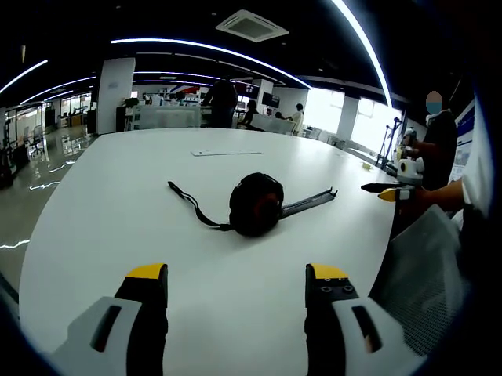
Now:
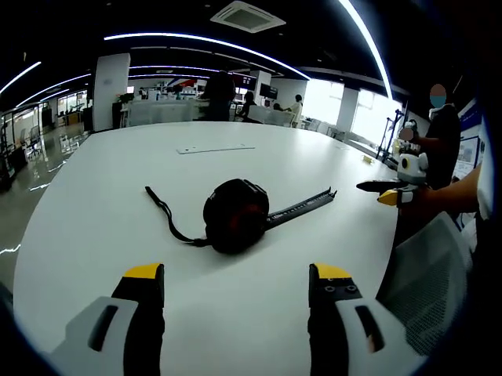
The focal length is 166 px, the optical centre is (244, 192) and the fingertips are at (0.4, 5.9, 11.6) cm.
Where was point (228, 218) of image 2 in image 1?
[253, 204]
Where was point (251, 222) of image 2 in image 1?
[269, 210]
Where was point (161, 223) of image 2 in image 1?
[186, 212]
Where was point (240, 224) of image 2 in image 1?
[261, 211]
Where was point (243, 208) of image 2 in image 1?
[264, 196]
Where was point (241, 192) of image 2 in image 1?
[263, 182]
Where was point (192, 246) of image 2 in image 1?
[218, 230]
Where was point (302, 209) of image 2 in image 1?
[308, 204]
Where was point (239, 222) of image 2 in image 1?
[260, 209]
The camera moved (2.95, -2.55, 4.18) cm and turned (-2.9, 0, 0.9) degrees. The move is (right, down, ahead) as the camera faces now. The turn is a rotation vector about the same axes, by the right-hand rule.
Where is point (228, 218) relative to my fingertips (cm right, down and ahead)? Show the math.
Match in image 1: (253, 204)
Lens distortion: small
Without the rotation = (253, 204) rotated by (2.9, 0, -0.9) degrees = (253, 195)
Shift in x = 253 − 228 = 25 px
Pixels from centre = 253 − 244 = 9 px
Depth = (focal length × move right − pixels from centre × move ahead) ÷ shift = (166 × 2.95 − 9 × 4.18) ÷ 25 = (489.7 − 37.62) ÷ 25 = 452.08 ÷ 25 = 18.1 cm
Right of the camera = (x − centre x) × depth ÷ focal length = (228 − 244) × 18.1 ÷ 166 = -1.7 cm
Down from the camera = (y − centre y) × depth ÷ focal length = (218 − 192) × 18.1 ÷ 166 = 2.8 cm
Offset = (right, down, depth) − fingertips = (-1.7, 2.8, 18.1) − (0.4, 5.9, 11.6) = (-2.1, -3.1, 6.5) cm
Would the fingertips close on that exact spot? no
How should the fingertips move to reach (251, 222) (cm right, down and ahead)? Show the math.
Match in image 1: (269, 210)
Lens distortion: small
Without the rotation = (269, 210) rotated by (2.9, 0, -0.9) degrees = (269, 201)
Shift in y = 201 − 222 = -21 px
Pixels from centre = 201 − 192 = 9 px
Depth = (focal length × move down − pixels from centre × move ahead) ÷ shift = (166 × (-2.55) − 9 × 4.18) ÷ (-21) = (-423.3 − 37.62) ÷ (-21) = -460.92 ÷ (-21) = 21.9 cm
Right of the camera = (x − centre x) × depth ÷ focal length = (251 − 244) × 21.9 ÷ 166 = 0.9 cm
Down from the camera = (y − centre y) × depth ÷ focal length = (222 − 192) × 21.9 ÷ 166 = 4.0 cm
Offset = (right, down, depth) − fingertips = (0.9, 4.0, 21.9) − (0.4, 5.9, 11.6) = (0.5, -1.9, 10.3) cm
Would the fingertips close on that exact spot? no
